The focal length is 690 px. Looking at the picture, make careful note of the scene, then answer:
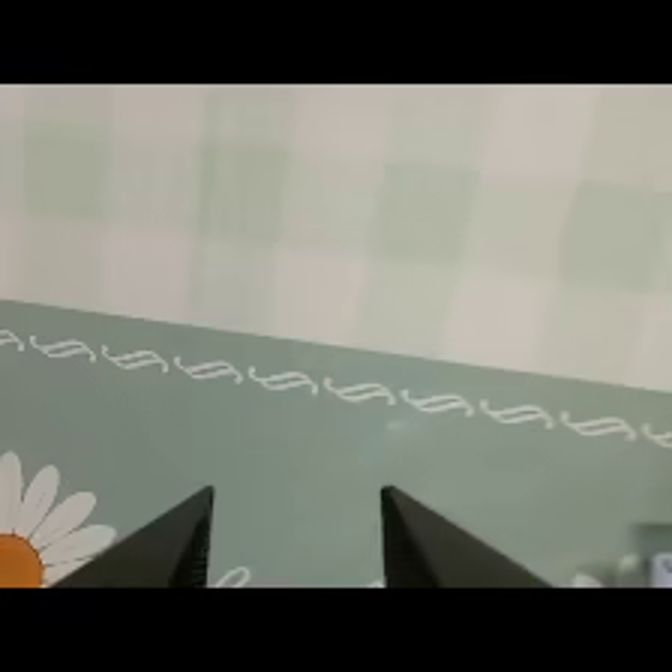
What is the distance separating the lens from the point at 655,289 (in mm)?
292

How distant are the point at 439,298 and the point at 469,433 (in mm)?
63

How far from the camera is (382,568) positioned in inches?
12.93

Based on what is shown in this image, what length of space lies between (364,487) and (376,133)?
159mm

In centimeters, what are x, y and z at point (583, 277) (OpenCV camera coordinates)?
(12.5, -4.2, 29.5)

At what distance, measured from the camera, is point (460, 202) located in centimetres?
29.5

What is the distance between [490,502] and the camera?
1.042 ft

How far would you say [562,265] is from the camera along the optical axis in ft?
0.969

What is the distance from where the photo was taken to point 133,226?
0.316m

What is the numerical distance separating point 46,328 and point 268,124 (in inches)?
5.59

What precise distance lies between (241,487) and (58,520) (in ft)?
0.314

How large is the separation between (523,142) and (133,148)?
0.169 metres

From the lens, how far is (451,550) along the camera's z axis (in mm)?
148

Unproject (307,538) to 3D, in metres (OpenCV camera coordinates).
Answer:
(0.008, 0.079, 0.331)

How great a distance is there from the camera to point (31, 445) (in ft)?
1.120

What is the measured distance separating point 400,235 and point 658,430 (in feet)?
0.465

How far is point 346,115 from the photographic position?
0.962 ft

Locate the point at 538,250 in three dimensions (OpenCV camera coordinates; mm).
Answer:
(106, -53, 295)
